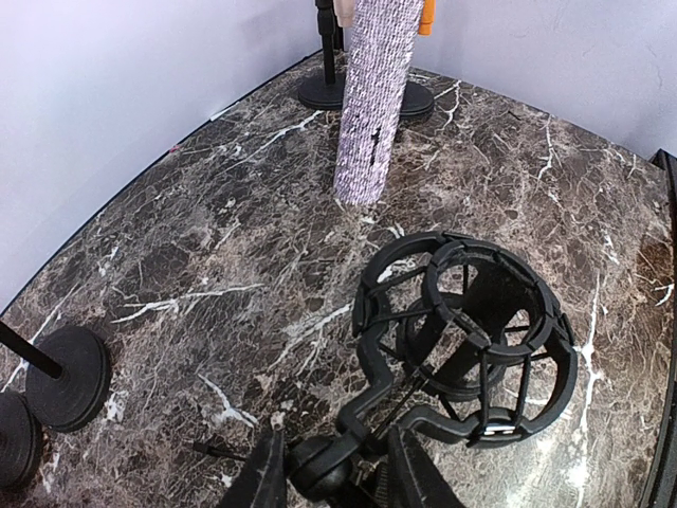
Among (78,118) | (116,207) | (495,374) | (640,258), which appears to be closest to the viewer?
(495,374)

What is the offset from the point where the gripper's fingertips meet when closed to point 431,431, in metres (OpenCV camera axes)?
(0.029, 0.000, 0.007)

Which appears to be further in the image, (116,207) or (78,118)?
(116,207)

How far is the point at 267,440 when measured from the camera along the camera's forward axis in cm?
8.3

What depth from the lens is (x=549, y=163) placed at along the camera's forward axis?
435 millimetres

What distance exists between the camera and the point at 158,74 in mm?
442

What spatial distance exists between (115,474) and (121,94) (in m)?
0.456

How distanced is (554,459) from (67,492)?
1.416 ft

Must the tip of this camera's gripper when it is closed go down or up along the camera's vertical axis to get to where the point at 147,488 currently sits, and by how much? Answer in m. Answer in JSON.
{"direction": "down", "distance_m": 0.141}

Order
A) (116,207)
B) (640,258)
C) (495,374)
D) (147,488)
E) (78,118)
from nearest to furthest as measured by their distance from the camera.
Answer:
(495,374) < (147,488) < (640,258) < (78,118) < (116,207)

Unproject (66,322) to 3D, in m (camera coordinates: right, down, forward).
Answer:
(-0.300, 0.076, 0.333)

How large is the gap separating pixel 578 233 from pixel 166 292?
46.7 cm

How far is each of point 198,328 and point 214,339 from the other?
0.021m

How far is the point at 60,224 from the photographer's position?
0.409 metres

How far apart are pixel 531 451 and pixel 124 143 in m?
0.602

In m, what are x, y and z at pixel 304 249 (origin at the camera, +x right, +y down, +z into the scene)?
(-0.026, -0.006, 0.371)

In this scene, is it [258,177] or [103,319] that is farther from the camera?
[258,177]

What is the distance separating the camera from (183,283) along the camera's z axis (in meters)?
0.356

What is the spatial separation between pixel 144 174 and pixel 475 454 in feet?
1.727

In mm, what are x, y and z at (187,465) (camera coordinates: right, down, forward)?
(-117, 172, 248)

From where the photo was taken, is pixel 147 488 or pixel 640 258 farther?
pixel 640 258

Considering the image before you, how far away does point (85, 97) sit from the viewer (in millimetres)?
364

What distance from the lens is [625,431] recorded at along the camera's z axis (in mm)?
225

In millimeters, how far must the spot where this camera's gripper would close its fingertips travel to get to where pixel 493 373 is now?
71

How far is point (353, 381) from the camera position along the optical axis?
28.8 centimetres

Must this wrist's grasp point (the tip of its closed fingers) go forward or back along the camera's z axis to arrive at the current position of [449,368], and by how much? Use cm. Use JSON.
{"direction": "forward", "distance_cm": 2.8}

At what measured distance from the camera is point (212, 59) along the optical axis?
509 mm
